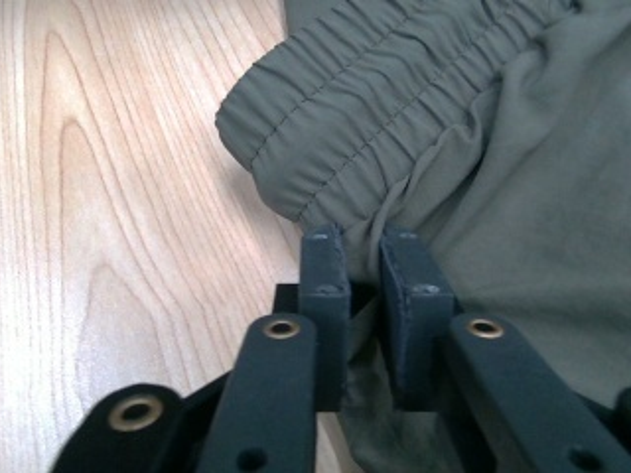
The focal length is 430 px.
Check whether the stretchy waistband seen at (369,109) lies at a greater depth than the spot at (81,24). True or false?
False
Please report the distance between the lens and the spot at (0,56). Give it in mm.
168 millimetres
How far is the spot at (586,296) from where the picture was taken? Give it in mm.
99 millimetres
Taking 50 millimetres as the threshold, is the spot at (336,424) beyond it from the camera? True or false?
True
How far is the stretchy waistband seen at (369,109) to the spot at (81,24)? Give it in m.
0.135 metres
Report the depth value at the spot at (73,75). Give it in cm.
16.1 centimetres
